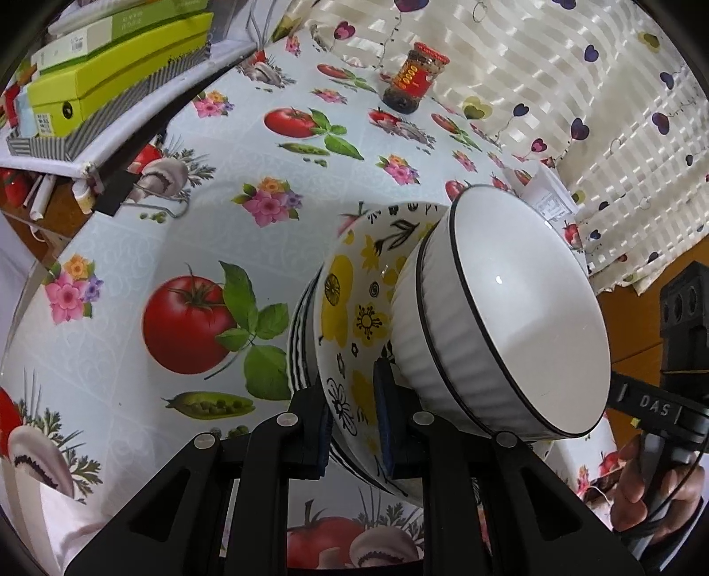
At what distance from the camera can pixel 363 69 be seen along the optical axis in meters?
0.44

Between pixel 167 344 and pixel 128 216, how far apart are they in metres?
0.12

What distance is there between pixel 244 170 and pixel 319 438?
0.761 feet

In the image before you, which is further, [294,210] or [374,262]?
[294,210]

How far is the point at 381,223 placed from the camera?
13.7cm

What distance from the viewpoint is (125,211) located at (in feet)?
0.52

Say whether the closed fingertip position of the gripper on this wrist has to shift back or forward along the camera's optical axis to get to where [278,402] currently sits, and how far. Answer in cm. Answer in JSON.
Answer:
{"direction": "forward", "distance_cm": 2.8}

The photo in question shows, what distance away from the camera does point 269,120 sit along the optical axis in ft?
0.84

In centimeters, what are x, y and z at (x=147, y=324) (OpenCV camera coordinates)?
(-13.4, 1.8, 14.1)

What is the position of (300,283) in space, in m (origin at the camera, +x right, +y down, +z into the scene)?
(-0.038, -0.010, 0.197)

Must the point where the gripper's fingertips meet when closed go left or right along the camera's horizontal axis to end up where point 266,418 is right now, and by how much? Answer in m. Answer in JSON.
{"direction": "left", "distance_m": 0.053}

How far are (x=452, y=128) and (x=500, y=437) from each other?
0.57 m

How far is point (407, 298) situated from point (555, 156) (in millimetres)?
786

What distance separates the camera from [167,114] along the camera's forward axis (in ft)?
0.82

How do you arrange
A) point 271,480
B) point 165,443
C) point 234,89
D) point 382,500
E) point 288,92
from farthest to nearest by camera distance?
point 288,92 > point 234,89 > point 382,500 > point 165,443 > point 271,480

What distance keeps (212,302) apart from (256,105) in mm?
262

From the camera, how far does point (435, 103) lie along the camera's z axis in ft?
1.61

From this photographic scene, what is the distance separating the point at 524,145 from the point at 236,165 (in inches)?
27.35

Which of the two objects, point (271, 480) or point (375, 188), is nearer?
point (271, 480)

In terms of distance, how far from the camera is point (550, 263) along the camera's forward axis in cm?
12.6

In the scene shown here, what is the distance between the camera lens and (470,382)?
0.07m

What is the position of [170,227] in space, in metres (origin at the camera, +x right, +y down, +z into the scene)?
(-0.140, -0.053, 0.171)

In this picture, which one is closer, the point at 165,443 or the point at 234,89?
the point at 165,443

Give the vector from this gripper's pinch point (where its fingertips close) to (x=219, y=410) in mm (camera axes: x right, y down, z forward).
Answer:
(-81, 34, 12)

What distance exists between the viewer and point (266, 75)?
0.960 ft

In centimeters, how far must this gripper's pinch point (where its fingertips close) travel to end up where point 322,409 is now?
4.7

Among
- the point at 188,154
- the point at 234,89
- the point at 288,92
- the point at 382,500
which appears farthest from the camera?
the point at 288,92
